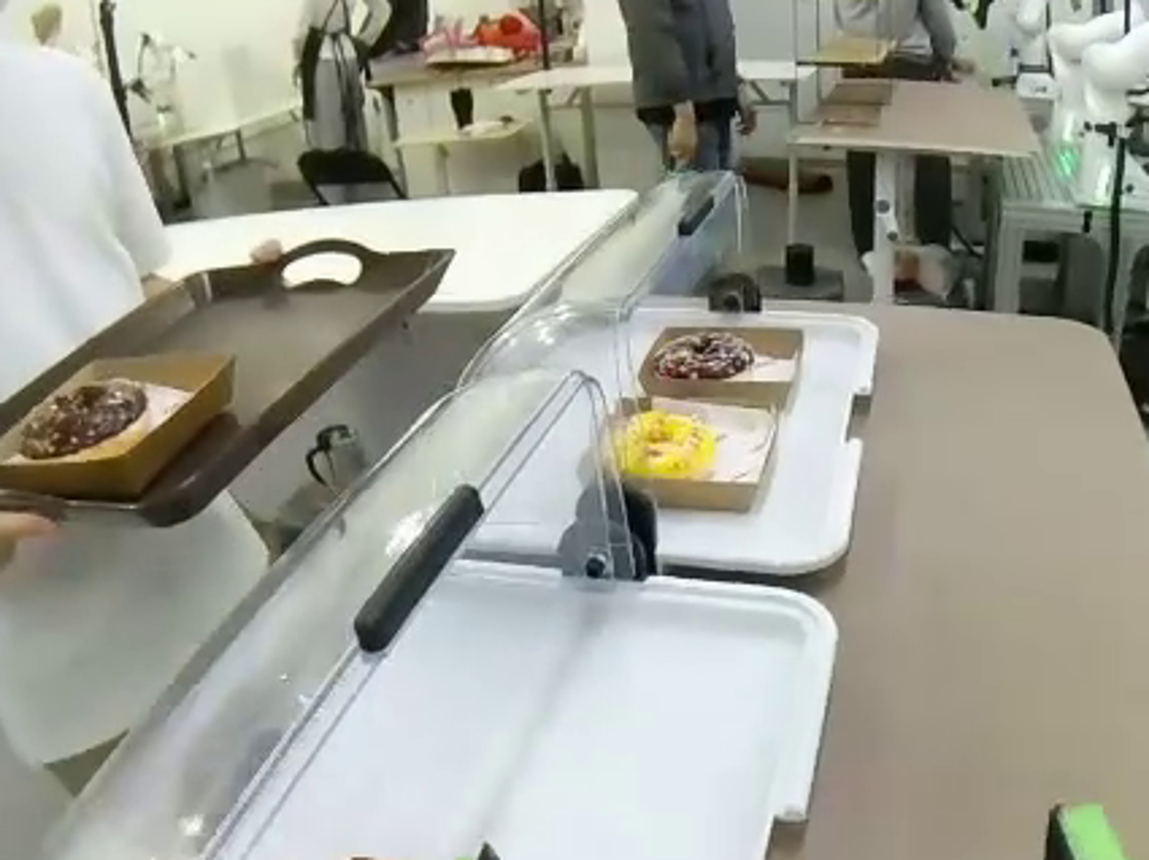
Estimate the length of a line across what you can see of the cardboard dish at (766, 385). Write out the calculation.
True span ≈ 14.8 cm
Edges: (646, 354), (799, 370)
Span in pixels = √((799 − 646)² + (370 − 354)²) = 154 px
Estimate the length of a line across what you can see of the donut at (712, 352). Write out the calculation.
True span ≈ 8.7 cm
Edges: (658, 355), (752, 355)
Span in pixels = 752 − 658 = 94 px
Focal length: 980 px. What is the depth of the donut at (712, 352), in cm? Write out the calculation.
Distance = focal length × true span ÷ span in pixels = 980 × 8.7 ÷ 94 = 90.7 cm
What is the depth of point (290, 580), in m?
0.399
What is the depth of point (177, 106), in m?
4.082
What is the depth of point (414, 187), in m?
4.015
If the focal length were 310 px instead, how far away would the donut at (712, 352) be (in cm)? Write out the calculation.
Distance = focal length × true span ÷ span in pixels = 310 × 8.7 ÷ 94 = 28.7 cm
